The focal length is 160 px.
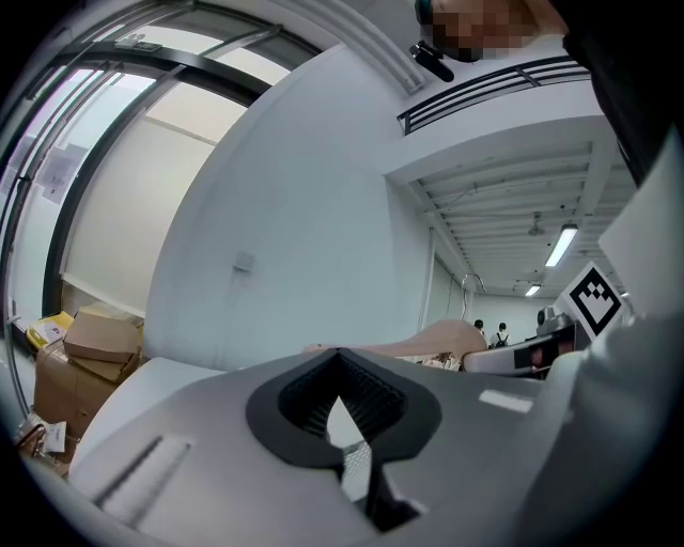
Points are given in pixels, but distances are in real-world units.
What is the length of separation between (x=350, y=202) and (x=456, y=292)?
4.158 m

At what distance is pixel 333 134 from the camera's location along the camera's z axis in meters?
1.043

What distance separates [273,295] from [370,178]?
1.218m

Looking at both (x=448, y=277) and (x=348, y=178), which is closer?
(x=348, y=178)

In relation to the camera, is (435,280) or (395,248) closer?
(395,248)

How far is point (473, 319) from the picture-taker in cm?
415.8

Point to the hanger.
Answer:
[445,340]

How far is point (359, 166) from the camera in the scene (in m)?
1.203

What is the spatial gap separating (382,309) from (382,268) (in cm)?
34.9

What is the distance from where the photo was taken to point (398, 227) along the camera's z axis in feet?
4.992

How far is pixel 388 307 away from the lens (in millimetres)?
1397

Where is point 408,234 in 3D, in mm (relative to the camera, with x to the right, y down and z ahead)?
(755, -405, 1660)

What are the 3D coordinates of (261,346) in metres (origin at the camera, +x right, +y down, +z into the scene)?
(-0.405, 0.391, 0.746)

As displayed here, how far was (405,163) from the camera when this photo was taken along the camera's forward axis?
1.253 meters

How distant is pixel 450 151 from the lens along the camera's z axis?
95.8 centimetres

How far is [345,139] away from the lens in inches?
43.89

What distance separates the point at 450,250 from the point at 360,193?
229.2 cm

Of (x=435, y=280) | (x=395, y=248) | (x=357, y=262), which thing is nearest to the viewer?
(x=357, y=262)
